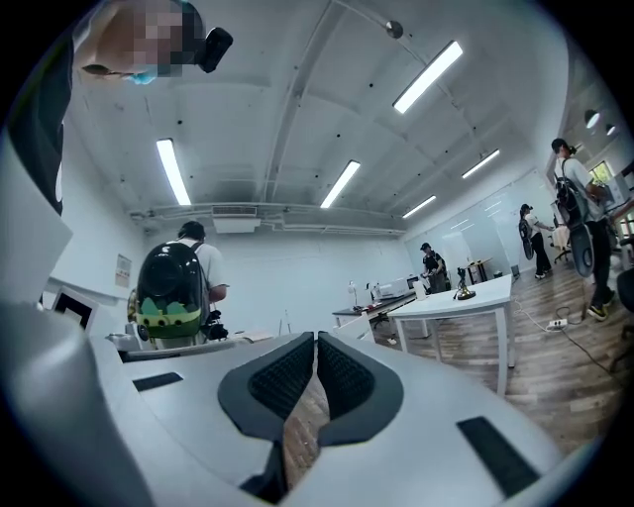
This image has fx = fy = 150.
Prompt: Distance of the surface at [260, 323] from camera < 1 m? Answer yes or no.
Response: no

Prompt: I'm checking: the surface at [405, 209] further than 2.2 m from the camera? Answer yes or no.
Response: yes

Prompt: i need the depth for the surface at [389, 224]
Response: approx. 5.61 m

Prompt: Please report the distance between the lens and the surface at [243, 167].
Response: approx. 2.37 m

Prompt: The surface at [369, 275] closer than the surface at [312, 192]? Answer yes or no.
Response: no

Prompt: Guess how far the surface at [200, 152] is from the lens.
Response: approx. 1.77 m

